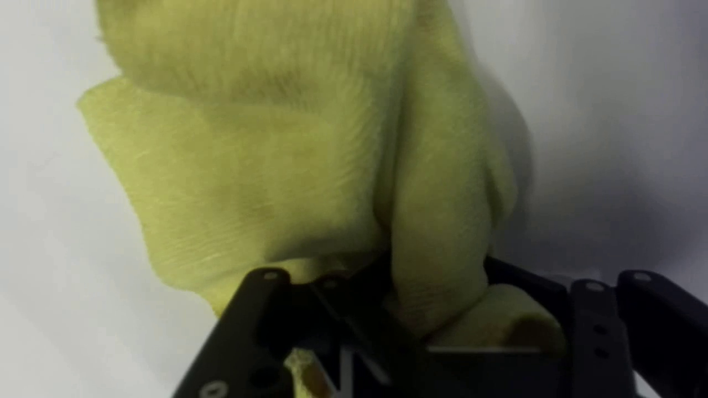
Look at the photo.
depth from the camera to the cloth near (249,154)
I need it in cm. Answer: 13.3 cm
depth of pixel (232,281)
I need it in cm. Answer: 14.6 cm
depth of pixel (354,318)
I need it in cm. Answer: 10.1 cm
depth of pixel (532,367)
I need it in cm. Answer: 9.0 cm
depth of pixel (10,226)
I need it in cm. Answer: 17.8 cm
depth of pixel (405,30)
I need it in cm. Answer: 11.9 cm
